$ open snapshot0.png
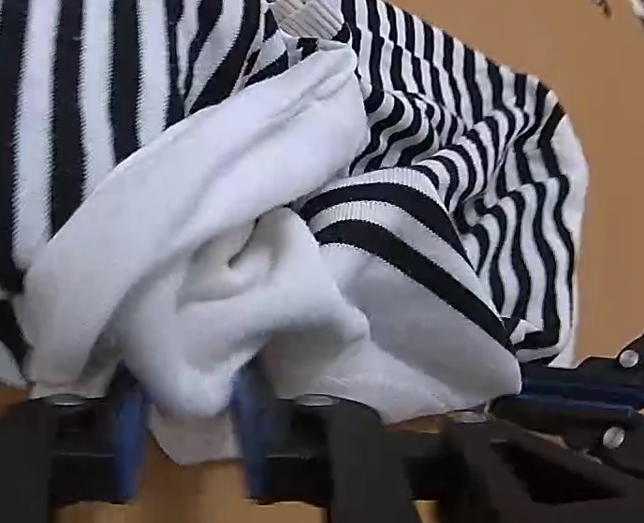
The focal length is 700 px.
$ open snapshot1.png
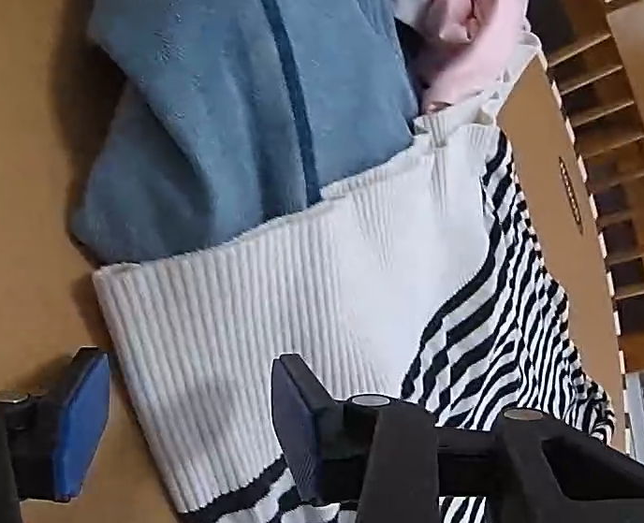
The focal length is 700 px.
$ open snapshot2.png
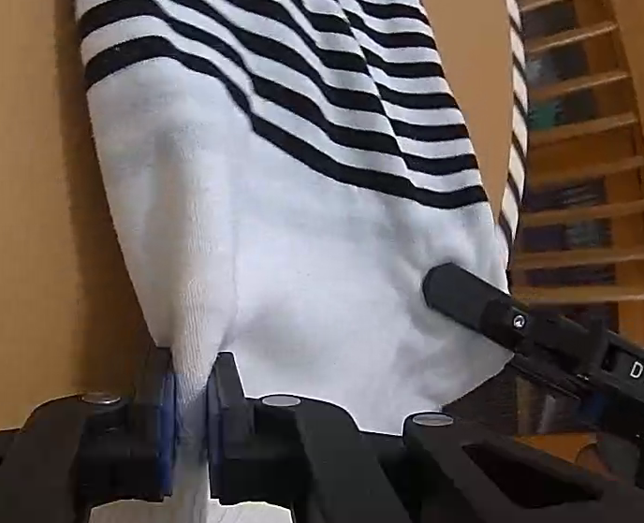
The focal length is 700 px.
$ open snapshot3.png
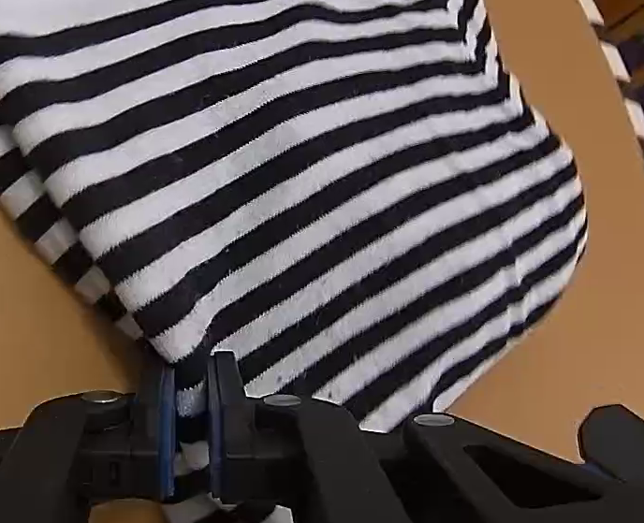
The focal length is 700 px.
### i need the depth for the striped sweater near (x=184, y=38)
18.0 cm

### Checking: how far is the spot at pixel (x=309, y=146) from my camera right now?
19.2 cm

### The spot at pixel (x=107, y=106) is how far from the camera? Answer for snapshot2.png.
16.2 cm

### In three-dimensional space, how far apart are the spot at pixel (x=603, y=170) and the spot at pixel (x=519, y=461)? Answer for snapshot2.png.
77.9 cm

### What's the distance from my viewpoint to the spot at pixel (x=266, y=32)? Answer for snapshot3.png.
20.0 cm

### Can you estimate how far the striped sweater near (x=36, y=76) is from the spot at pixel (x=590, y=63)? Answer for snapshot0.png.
43.1 cm

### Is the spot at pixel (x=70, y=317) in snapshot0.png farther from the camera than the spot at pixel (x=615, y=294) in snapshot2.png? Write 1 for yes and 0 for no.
0

